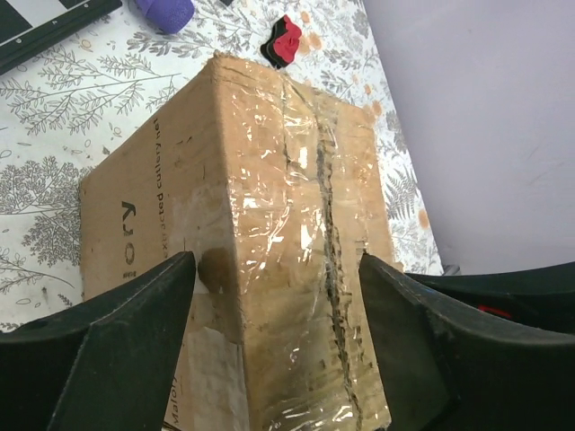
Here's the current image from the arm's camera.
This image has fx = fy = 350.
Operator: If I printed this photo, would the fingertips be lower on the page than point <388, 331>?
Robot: No.
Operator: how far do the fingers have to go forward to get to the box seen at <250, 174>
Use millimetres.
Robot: 24 millimetres.
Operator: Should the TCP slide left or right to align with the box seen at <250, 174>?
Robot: Left.
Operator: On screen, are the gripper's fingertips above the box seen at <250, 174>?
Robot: No.
